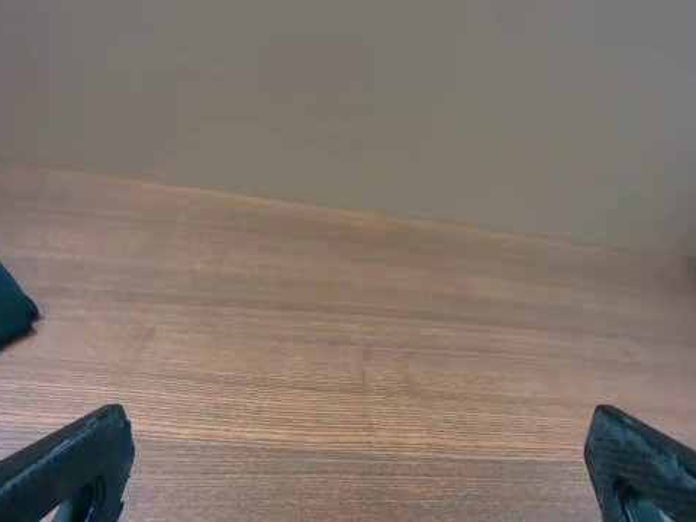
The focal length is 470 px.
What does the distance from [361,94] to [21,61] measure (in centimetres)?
36.9

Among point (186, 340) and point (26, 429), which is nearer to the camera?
point (26, 429)

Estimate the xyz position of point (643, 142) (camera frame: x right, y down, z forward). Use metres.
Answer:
(0.388, -0.155, 0.601)

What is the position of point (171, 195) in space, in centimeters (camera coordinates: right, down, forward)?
(-21.0, -7.9, 56.9)

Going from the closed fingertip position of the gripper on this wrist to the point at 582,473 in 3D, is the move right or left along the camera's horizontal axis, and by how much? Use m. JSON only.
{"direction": "right", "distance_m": 0.158}

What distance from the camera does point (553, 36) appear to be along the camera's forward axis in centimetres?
52.4

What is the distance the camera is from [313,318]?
0.410m

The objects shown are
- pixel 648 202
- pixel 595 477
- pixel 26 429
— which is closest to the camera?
pixel 595 477

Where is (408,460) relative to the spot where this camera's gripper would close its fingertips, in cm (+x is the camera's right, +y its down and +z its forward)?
(3.6, 9.4, 20.4)

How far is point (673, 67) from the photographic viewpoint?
1.801 ft

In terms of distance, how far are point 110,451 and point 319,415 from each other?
0.241 meters

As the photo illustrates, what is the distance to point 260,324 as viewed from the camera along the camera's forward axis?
391 millimetres

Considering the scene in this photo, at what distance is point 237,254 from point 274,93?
0.199 metres

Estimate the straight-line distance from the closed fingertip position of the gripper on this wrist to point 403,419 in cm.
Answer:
24.8

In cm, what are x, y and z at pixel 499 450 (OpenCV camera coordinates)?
(10.4, 13.0, 31.9)

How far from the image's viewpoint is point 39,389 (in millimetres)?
297

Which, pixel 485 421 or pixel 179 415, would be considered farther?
pixel 485 421

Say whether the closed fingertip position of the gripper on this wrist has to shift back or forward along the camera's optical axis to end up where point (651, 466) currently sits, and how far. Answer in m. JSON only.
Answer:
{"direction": "back", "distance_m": 0.022}

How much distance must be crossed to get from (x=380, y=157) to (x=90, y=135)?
34.4cm

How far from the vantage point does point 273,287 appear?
1.439 ft

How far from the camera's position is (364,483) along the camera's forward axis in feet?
0.916

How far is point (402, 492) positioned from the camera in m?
0.279

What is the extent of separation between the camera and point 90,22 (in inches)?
19.46

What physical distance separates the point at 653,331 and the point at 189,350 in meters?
0.471

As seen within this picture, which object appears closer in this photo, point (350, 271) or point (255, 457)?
point (255, 457)

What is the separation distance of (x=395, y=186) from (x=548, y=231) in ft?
0.788

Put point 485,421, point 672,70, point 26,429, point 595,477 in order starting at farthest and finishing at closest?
point 672,70, point 485,421, point 26,429, point 595,477
